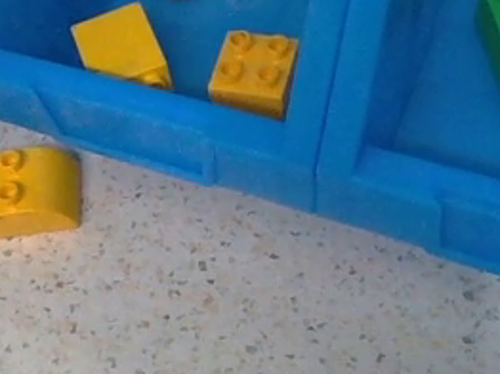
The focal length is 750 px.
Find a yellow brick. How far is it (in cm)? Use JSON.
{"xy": [8, 195], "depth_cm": 30.5}
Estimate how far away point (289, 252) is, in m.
0.29
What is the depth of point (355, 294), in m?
0.28
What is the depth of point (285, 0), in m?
0.35
